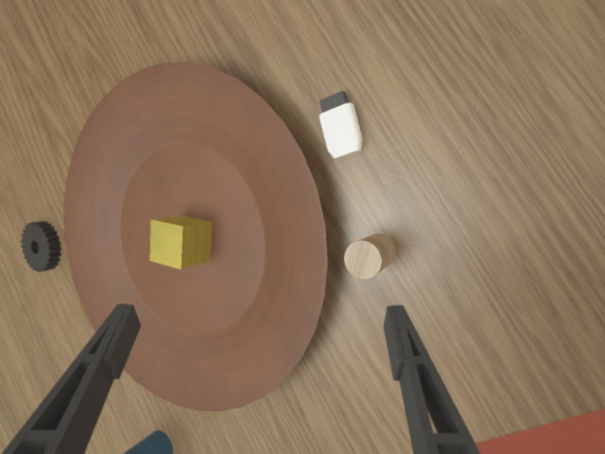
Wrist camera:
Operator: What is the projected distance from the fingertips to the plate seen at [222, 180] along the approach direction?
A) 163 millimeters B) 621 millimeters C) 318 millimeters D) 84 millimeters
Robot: A
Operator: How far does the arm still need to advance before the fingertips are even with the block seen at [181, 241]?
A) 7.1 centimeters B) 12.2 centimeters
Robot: B
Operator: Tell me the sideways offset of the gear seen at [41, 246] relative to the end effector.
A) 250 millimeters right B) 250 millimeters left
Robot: B
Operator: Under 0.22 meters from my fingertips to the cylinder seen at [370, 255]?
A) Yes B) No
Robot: A
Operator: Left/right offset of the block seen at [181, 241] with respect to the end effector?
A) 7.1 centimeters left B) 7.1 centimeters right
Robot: A
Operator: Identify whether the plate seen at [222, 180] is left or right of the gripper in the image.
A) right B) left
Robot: B
